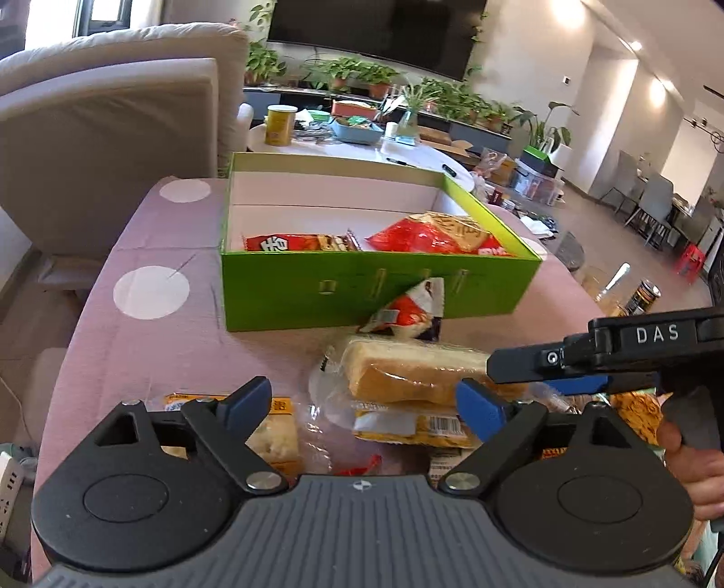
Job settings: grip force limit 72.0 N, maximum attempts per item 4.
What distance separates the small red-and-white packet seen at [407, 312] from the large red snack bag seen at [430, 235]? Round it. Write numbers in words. Eight centimetres
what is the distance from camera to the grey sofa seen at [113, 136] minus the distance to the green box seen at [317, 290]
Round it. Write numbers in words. Fourteen centimetres
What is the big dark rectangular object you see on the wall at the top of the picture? It looks like a large flat-screen television that is switched off.
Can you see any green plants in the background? Yes, there are several leafy green plants in the background.
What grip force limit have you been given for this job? My grip force limit for this job is 72.0 N.
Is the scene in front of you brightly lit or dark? It is brightly lit, with daylight at the upper left and ceiling lights on at the upper right.
